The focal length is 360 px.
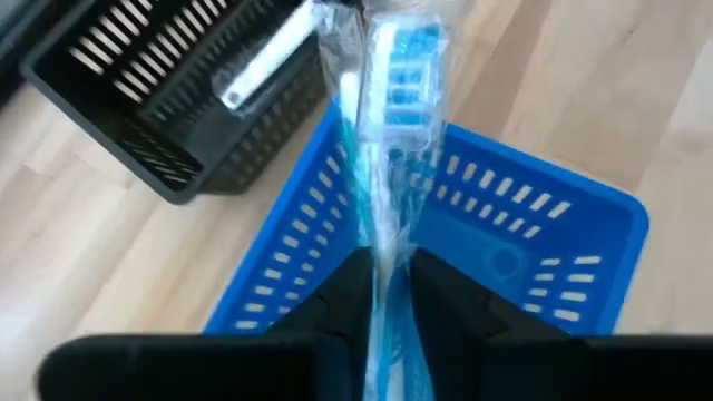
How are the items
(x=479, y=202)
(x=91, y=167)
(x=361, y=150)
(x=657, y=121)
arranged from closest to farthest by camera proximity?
(x=361, y=150)
(x=479, y=202)
(x=657, y=121)
(x=91, y=167)

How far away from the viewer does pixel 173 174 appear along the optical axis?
145 millimetres

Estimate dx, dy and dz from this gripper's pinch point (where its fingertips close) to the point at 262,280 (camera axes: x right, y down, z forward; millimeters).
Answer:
(-44, 8, 18)

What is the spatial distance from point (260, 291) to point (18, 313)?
152 mm

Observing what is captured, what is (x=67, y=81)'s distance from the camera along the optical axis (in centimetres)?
16.2

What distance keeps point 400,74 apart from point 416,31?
12 millimetres

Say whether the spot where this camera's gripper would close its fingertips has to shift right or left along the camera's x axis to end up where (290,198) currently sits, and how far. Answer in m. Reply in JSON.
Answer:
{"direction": "left", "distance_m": 0.033}

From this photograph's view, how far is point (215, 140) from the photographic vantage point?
0.620 ft

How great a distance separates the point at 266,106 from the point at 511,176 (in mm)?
98

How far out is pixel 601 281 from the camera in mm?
112

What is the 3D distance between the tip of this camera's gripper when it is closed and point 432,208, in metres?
0.066

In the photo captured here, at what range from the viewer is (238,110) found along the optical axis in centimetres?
19.2

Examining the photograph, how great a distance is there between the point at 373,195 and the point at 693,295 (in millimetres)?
155

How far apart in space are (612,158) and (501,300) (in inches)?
5.54

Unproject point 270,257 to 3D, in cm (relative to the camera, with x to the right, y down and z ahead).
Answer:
(-3.1, 1.9, 12.6)

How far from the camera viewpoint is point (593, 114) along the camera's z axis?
0.573 feet

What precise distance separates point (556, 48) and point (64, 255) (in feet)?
0.922

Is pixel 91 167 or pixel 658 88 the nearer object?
pixel 658 88

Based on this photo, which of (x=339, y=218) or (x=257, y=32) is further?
(x=257, y=32)

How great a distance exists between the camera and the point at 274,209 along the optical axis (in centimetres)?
12.1

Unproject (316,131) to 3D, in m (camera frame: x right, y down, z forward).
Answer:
(-0.015, -0.025, 0.124)

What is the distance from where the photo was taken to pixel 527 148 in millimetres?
175

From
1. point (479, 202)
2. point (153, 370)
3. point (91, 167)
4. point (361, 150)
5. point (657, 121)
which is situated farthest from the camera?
point (91, 167)

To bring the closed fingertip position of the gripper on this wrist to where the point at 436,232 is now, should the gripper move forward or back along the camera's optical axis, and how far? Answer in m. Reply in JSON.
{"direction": "forward", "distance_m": 0.056}

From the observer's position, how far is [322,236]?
0.516 ft

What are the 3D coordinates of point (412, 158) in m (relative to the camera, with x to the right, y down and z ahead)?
(0.014, -0.012, 0.093)
